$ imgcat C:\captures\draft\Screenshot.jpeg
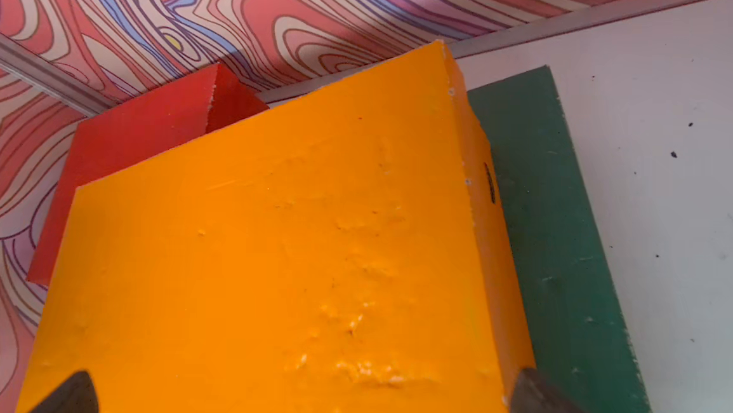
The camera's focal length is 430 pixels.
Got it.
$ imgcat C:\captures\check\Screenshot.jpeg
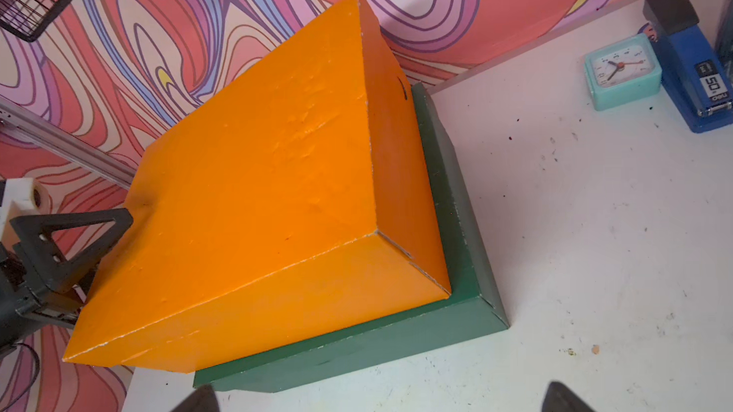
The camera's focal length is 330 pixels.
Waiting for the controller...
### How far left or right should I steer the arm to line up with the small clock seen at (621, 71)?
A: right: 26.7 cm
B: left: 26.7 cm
A: right: 26.7 cm

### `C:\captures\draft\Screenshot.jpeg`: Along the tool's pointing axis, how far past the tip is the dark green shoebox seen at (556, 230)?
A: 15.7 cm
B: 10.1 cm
A: 15.7 cm

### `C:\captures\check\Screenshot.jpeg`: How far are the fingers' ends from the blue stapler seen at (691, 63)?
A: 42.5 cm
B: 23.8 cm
A: 42.5 cm

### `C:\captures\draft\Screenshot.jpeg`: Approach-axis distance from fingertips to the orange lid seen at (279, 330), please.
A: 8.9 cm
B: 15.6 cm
A: 8.9 cm

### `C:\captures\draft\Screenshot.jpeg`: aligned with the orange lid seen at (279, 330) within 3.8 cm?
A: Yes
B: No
B: No

